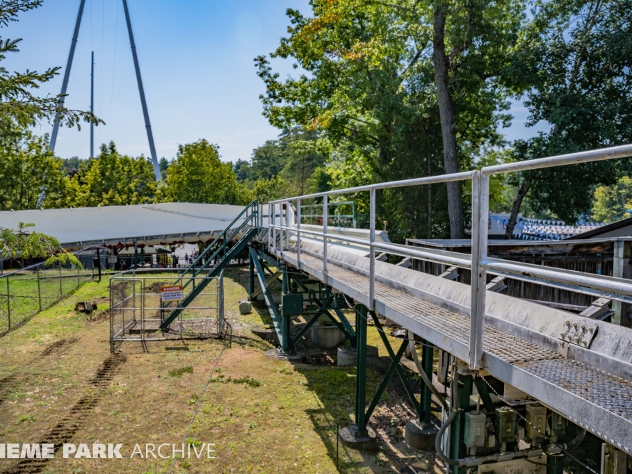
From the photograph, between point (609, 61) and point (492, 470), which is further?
point (609, 61)

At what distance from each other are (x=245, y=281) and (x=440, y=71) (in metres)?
14.6

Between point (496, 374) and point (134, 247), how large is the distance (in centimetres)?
2974

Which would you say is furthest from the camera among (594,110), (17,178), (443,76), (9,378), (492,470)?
(17,178)

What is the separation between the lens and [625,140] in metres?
15.0

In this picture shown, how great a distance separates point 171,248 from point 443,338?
36.6m

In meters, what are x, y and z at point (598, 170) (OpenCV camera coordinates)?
(9.19, -2.16, 15.76)

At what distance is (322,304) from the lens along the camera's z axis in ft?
40.1

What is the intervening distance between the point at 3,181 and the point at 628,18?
35.7m

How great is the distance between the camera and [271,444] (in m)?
8.21

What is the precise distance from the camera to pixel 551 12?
17.2m

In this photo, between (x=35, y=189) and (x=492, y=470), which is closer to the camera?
(x=492, y=470)

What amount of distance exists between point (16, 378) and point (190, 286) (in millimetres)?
12771

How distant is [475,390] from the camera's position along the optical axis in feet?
17.3

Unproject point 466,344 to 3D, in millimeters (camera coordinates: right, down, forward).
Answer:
(1089, 776, 3476)

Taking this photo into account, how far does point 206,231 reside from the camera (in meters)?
30.7

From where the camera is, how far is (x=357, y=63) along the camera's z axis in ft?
71.1

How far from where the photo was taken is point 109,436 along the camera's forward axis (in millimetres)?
8274

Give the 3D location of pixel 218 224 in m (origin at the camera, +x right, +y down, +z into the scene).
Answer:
(-6.54, -0.86, 31.78)

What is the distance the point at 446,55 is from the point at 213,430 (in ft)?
57.2

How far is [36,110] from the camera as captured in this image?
7.43 metres

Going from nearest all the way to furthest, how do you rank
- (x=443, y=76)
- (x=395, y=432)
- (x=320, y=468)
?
(x=320, y=468) < (x=395, y=432) < (x=443, y=76)

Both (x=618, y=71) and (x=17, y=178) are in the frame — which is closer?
(x=618, y=71)
